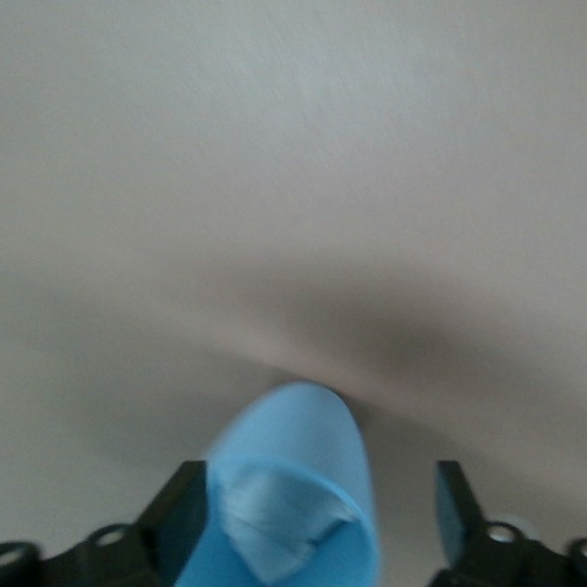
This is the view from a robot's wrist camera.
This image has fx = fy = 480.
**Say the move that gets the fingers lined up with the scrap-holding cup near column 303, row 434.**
0.9 centimeters to the left, 0.4 centimeters up

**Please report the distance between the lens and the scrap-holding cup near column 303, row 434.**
19.3 centimeters

